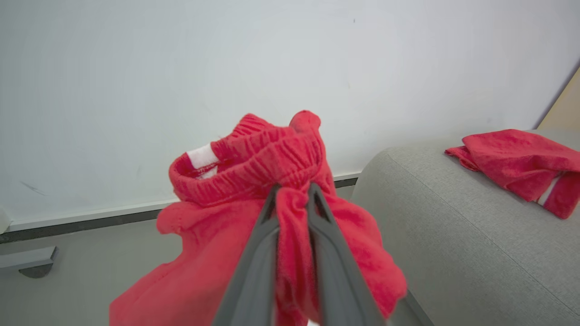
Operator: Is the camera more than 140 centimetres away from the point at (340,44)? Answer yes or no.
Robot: no
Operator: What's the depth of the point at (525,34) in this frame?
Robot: Looks like 80.9 centimetres.
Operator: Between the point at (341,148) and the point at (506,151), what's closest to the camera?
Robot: Looks like the point at (506,151).
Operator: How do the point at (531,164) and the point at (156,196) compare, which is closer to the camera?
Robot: the point at (531,164)
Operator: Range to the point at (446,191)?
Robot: Approximately 45.4 centimetres.
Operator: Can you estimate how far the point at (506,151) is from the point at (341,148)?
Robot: That's roughly 48.1 centimetres.
